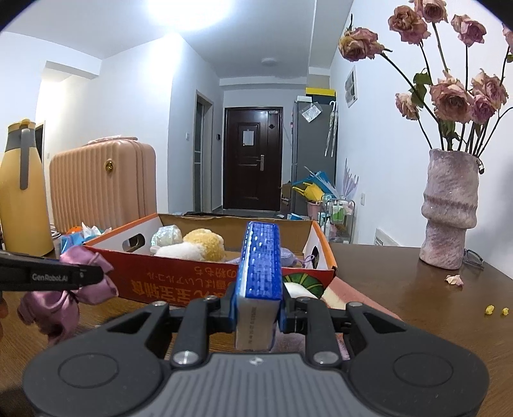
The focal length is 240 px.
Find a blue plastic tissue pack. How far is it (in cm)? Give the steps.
Position in the image: (259, 287)
Edges: (236, 283), (282, 291)
Span in the image = √((282 − 236)² + (291 − 283)²) = 47 px
Real span ≈ 2.3 cm
Depth = focal length × real span ÷ span in the image = 240 × 2.3 ÷ 47 = 11.7 cm
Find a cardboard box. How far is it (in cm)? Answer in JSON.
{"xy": [143, 277], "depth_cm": 25.9}
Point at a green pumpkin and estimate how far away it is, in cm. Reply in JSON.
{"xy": [312, 284], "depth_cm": 23.3}
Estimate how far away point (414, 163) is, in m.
0.87
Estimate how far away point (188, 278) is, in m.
0.25
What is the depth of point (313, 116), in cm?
267.3
